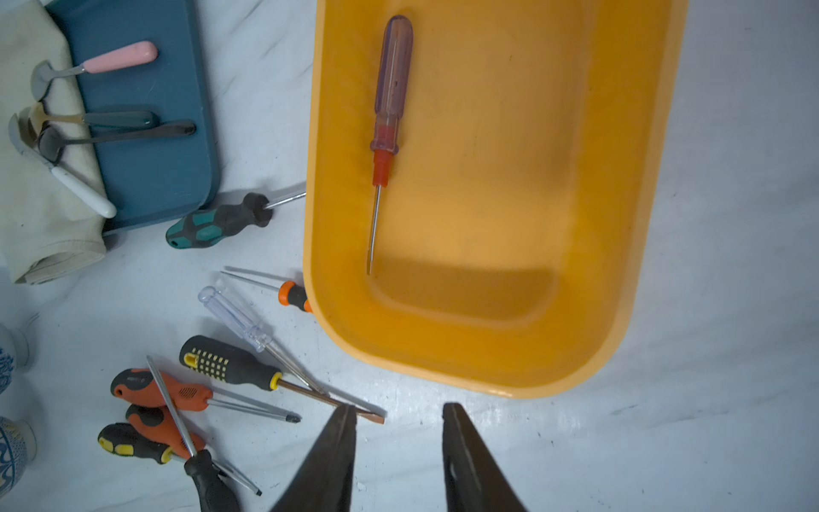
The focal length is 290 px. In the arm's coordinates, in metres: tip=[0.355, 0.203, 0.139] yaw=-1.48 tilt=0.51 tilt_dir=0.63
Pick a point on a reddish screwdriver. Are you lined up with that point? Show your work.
Reddish screwdriver: at (396, 48)
Spot straight below the gripper: (433, 347)
Gap right in the image: about -0.029 m
Gap up in the image: about 0.174 m
Image right, in the arm's axes = (cos(yaw), sin(yaw)) = (cos(-1.48), sin(-1.48)) = (0.091, -0.996)
Image up, in the arm's axes = (-sin(yaw), cos(yaw)) = (0.996, 0.091)
Move = gap right * image right + gap up * image up = -0.029 * (0.091, -0.996) + 0.174 * (0.996, 0.091) = (0.171, 0.045) m
Goal = tip + move = (0.355, 0.203) + (0.171, 0.045) = (0.526, 0.248) m
Length of the move = sqrt(0.171^2 + 0.045^2) = 0.177 m
Lined up (within 0.02 m)? 0.177 >= 0.02, so no
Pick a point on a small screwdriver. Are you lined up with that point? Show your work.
Small screwdriver: at (200, 230)
Spot straight below the gripper: (433, 347)
Gap right in the image: about -0.197 m
Gap up in the image: about 0.065 m
Image right, in the arm's axes = (cos(yaw), sin(yaw)) = (cos(-1.48), sin(-1.48)) = (0.091, -0.996)
Image up, in the arm's axes = (-sin(yaw), cos(yaw)) = (0.996, 0.091)
Move = gap right * image right + gap up * image up = -0.197 * (0.091, -0.996) + 0.065 * (0.996, 0.091) = (0.047, 0.202) m
Goal = tip + move = (0.355, 0.203) + (0.047, 0.202) = (0.402, 0.405) m
Length of the move = sqrt(0.047^2 + 0.202^2) = 0.207 m
Lined up (within 0.02 m)? 0.207 >= 0.02, so no
